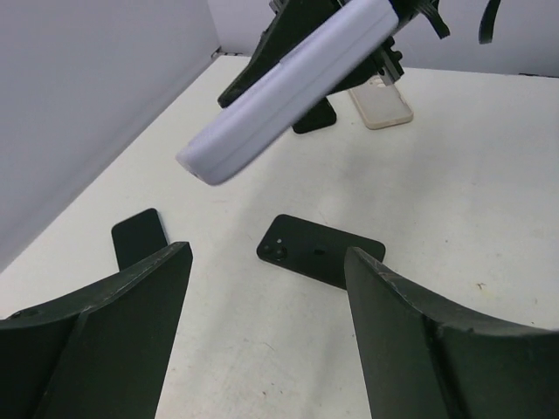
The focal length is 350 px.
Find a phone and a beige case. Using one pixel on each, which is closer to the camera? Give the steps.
Phone: at (138, 236), depth ≈ 47.4 cm
Beige case: at (383, 108), depth ≈ 56.7 cm
Compare the depths: 47.4 < 56.7
Answer: phone
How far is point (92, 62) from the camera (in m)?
0.573
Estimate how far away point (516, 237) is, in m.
0.386
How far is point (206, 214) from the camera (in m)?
0.492
